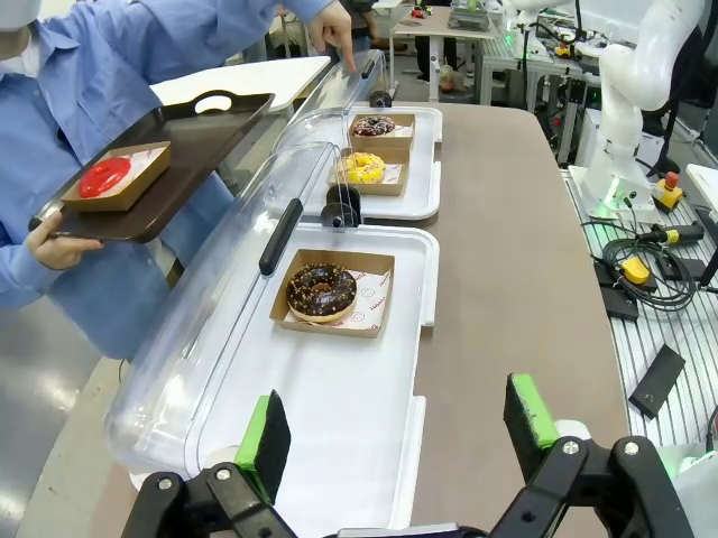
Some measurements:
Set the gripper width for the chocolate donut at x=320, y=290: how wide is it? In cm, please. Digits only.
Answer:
9.5
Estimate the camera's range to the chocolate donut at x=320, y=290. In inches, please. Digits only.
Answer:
21.3
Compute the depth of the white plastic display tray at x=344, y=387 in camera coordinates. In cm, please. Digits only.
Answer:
45.4
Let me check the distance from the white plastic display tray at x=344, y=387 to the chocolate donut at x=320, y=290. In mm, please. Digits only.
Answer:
143
